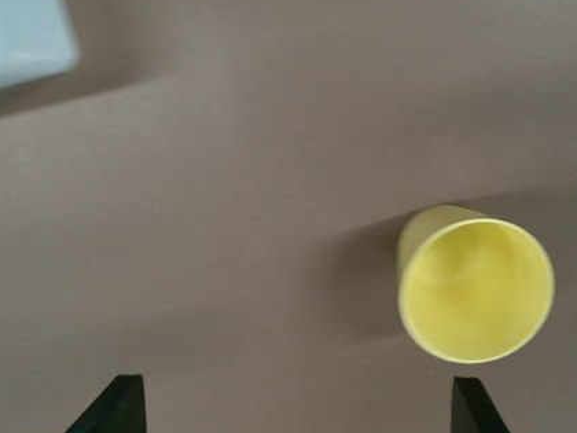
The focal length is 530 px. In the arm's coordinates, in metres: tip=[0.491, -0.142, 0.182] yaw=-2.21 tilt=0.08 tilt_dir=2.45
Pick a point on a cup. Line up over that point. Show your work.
Cup: pixel (474, 292)
Where the gripper would land: (316, 255)
Gap right in the image ≈ 0.097 m
Gap up in the image ≈ -0.019 m
Image right, in the arm's axes = (cos(yaw), sin(yaw)) = (cos(-2.21), sin(-2.21)) = (-0.597, -0.803)
Image up, in the arm's axes = (-sin(yaw), cos(yaw)) = (0.803, -0.597)
Move = gap right × image right + gap up × image up = 0.097 × (-0.597, -0.803) + (-0.019) × (0.803, -0.597) = (-0.073, -0.067) m
New position = tip + move = (0.491, -0.142) + (-0.073, -0.067) = (0.418, -0.209) m
Length of the move = √((-0.073)² + (-0.067)²) = 0.099 m
Already lined up (within 0.02 m)? 0.099 ≥ 0.02, so no
